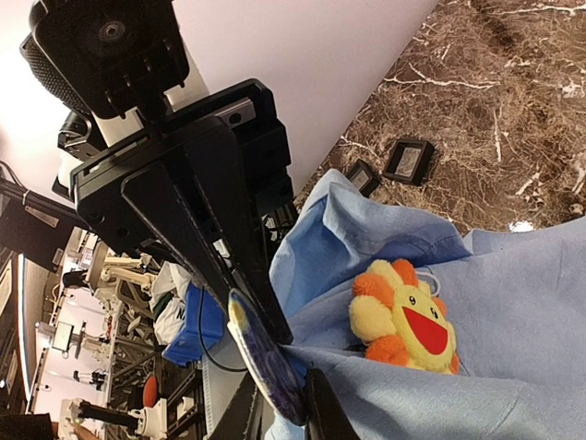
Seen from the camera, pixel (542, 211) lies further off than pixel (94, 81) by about 202 millimeters.
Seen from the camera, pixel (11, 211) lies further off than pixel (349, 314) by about 526 millimeters.
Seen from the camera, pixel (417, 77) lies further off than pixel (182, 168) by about 410 millimeters.
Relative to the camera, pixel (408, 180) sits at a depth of 445 millimeters.
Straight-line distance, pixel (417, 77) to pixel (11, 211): 1057 millimeters.
